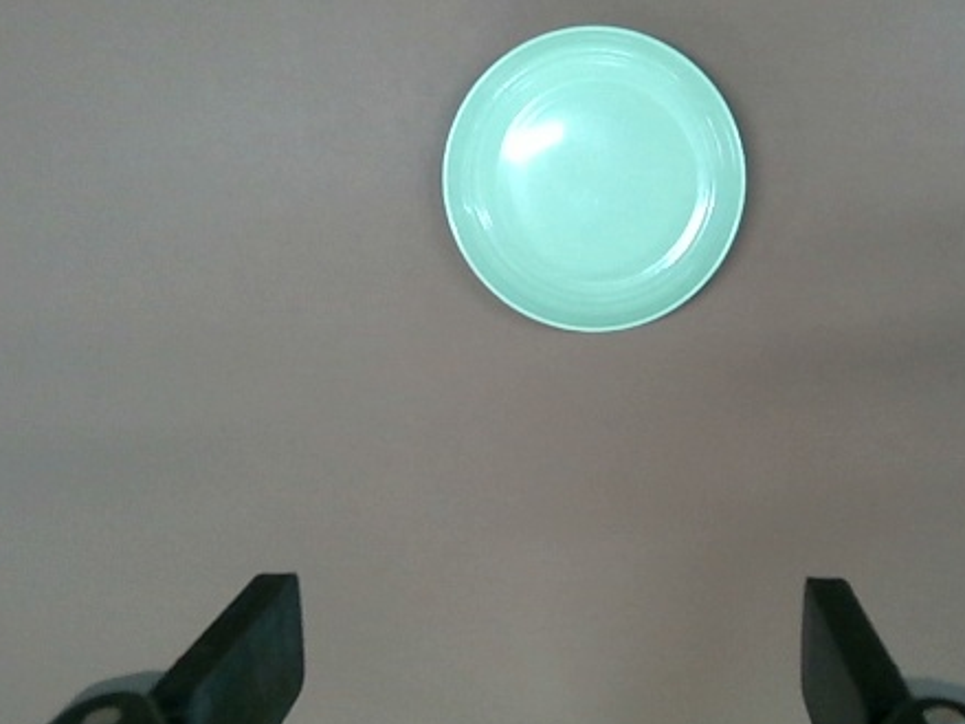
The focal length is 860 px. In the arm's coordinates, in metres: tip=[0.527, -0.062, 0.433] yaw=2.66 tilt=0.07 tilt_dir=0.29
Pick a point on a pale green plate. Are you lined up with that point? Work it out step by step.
Pale green plate: at (594, 157)
Going straight down, the gripper lands at: (621, 310)
Offset right in the picture ~ -0.017 m
Offset up in the picture ~ 0.104 m
Picture right, in the arm's axes = (cos(yaw), sin(yaw)) = (cos(2.66), sin(2.66)) = (-0.886, 0.463)
Picture up, in the arm's axes = (-sin(yaw), cos(yaw)) = (-0.463, -0.886)
Move = offset right * picture right + offset up * picture up = -0.017 * (-0.886, 0.463) + 0.104 * (-0.463, -0.886) = (-0.033, -0.100) m
Goal = tip + move = (0.527, -0.062) + (-0.033, -0.100) = (0.494, -0.162) m
Distance to move = sqrt((-0.033)**2 + (-0.100)**2) = 0.105 m
Lined up (within 0.02 m)? 0.105 >= 0.02, so no
